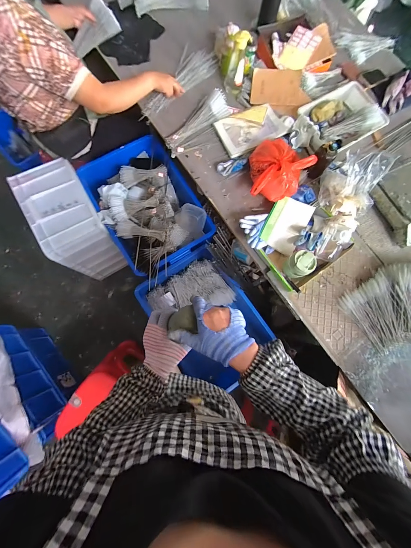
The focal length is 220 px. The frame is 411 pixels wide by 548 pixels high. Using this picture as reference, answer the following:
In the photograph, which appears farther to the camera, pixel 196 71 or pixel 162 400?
pixel 196 71

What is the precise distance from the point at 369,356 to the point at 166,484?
810 mm

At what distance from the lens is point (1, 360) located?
0.901 metres

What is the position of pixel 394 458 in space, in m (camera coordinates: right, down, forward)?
(0.253, 0.247, 0.301)

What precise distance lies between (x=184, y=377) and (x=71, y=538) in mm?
619

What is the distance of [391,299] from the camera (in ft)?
2.526

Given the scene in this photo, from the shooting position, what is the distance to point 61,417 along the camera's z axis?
0.815 m

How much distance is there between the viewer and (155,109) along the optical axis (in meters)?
0.900

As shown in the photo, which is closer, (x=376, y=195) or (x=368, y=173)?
(x=368, y=173)

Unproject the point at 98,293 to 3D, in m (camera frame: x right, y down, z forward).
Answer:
(-0.654, 0.122, 1.373)

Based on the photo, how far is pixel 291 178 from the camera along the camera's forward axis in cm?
76.0

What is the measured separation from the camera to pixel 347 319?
793 millimetres

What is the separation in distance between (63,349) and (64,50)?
1325mm

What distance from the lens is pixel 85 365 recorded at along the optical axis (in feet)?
4.221

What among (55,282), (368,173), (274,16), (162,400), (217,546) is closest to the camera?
(217,546)

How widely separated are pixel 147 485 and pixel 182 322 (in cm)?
23.6

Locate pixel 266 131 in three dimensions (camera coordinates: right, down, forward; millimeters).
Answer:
(237, -554, 870)

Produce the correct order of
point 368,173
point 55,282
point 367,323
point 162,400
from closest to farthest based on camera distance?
point 162,400 < point 368,173 < point 367,323 < point 55,282

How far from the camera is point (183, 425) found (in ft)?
0.998

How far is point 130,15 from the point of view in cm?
95.3

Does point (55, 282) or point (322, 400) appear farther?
point (55, 282)

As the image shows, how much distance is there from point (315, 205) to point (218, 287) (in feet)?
1.742

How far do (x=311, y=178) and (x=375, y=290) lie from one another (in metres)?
0.474
